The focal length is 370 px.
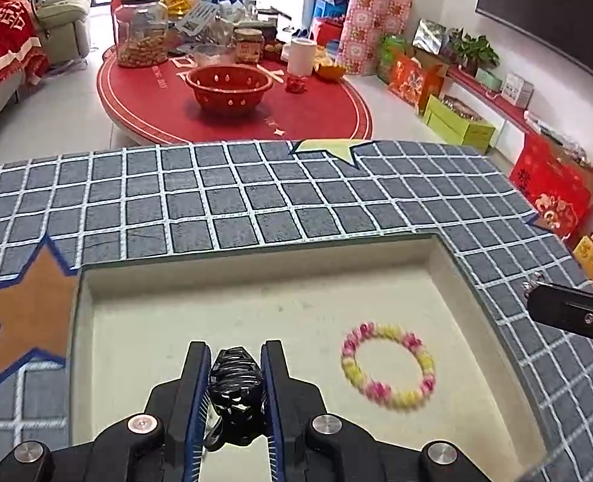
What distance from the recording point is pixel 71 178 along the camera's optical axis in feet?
1.143

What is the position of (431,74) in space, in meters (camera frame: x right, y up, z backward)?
(0.844, 0.989, -2.003)

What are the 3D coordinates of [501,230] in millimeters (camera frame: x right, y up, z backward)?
(250, 14, -406)

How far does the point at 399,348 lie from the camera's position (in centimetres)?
26.2

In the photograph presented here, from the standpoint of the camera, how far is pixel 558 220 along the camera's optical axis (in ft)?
4.399

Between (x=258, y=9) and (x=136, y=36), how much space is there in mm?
526

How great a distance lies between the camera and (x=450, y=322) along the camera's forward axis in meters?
0.292

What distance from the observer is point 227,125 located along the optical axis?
27.94 inches

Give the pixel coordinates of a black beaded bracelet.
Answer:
(236,403)

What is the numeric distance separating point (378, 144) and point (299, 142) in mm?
112

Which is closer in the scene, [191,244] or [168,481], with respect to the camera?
[168,481]

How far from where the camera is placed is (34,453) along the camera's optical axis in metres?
0.051

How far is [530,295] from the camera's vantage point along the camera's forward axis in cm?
16.5

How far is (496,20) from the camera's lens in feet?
5.649

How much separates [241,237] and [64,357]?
17.7 cm

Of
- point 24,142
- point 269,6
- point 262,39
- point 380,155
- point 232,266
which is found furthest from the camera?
point 269,6

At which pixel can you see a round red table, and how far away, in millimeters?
(314,116), 797 millimeters

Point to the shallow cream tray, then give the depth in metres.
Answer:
[263,260], 0.274 metres

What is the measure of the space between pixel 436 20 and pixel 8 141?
9.235ft

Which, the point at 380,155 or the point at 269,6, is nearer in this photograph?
the point at 380,155
